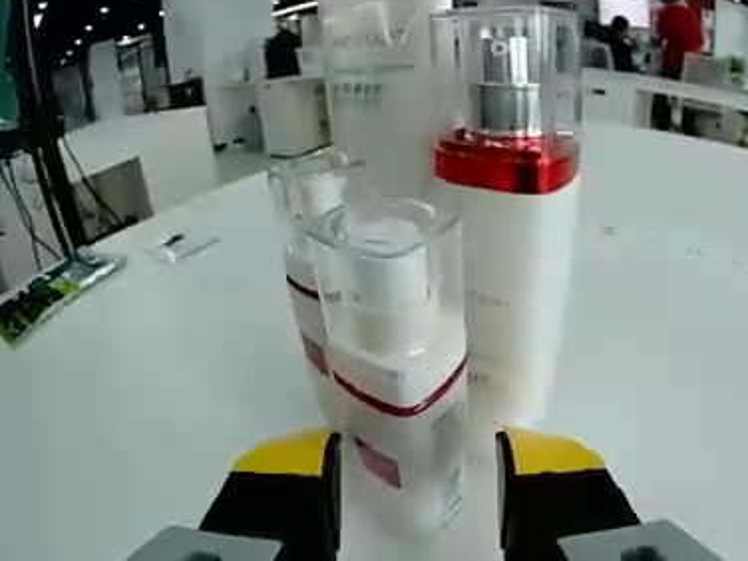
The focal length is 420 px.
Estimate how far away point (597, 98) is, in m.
1.860
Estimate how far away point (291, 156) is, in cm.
350.8
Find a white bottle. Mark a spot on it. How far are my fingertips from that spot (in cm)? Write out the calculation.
Where the fingertips would meet: pixel (452, 421), depth ≈ 12.8 cm
White bottle: pixel (388, 273), depth ≈ 8.4 cm
Forward = object depth - fingertip depth = 8.4 - 12.8 = -4.4 cm
Right of the fingertips ≈ -1.7 cm
Down from the fingertips ≈ -5.1 cm
Distance = √(forward² + right² + down²) = √((-4.4)² + (-1.7)² + (-5.1)²) = 6.9 cm
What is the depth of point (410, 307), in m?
0.088
